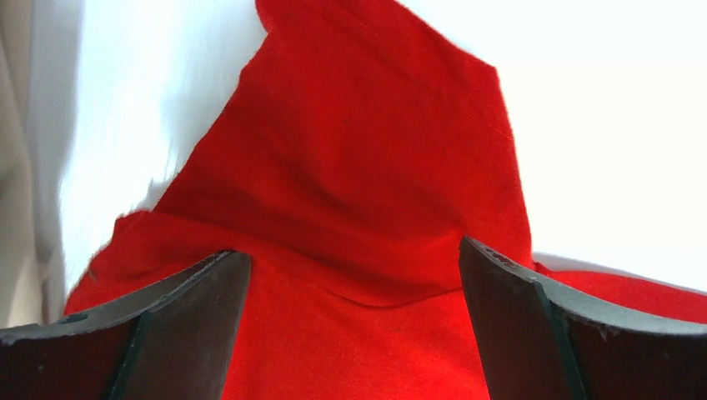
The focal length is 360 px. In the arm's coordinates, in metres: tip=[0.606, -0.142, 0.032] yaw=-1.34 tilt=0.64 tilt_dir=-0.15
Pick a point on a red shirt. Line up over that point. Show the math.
Red shirt: at (358, 167)
Going straight down, the gripper lands at: (354, 246)
Gap right in the image: about 0.001 m
Gap up in the image: about 0.034 m
Image right, in the arm's axes = (cos(yaw), sin(yaw)) = (cos(-1.34), sin(-1.34)) = (0.229, -0.973)
Image up, in the arm's axes = (-sin(yaw), cos(yaw)) = (0.973, 0.229)
Move = gap right * image right + gap up * image up = 0.001 * (0.229, -0.973) + 0.034 * (0.973, 0.229) = (0.033, 0.007) m
Target = tip + move = (0.606, -0.142) + (0.033, 0.007) = (0.639, -0.135) m
Length of the move = sqrt(0.033^2 + 0.007^2) = 0.034 m
Lined up to begin with (within 0.02 m)? 0.034 >= 0.02, so no
